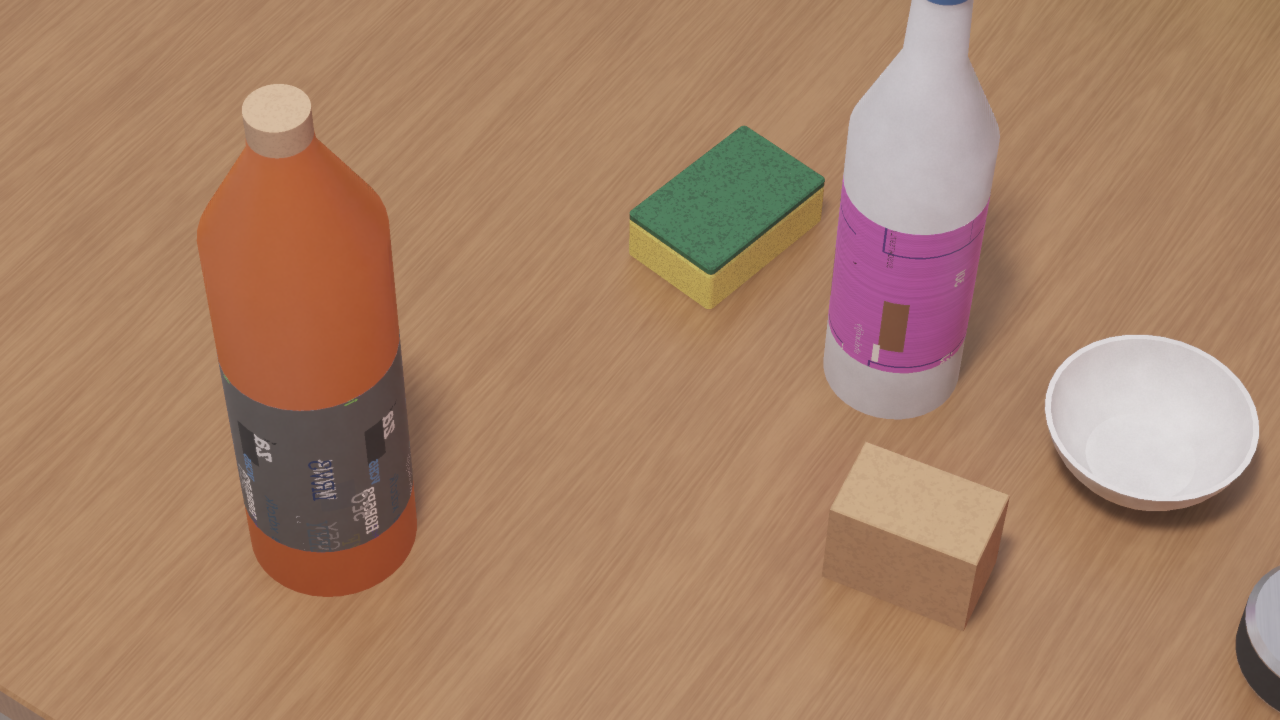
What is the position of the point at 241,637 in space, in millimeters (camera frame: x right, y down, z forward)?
(-204, 142, 1287)

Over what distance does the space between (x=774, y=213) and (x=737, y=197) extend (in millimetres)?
24

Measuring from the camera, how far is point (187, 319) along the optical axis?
142.4 cm

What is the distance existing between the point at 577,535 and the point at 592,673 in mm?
87

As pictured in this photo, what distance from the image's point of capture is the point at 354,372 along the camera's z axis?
117.7cm

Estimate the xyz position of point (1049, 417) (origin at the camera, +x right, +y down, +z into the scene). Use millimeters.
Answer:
(218, 31, 1335)

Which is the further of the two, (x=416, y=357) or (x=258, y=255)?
(x=416, y=357)

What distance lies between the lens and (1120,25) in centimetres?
159.0

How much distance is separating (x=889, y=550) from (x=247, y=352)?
342 mm

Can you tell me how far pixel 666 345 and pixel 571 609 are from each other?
0.186 m

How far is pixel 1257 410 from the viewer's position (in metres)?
1.391

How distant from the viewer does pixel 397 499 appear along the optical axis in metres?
1.276

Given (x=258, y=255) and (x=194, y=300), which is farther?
(x=194, y=300)

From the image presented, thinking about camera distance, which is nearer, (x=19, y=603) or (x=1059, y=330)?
(x=19, y=603)

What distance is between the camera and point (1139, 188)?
1.499 metres

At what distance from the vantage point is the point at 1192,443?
53.91 inches

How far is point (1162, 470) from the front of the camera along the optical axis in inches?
53.49
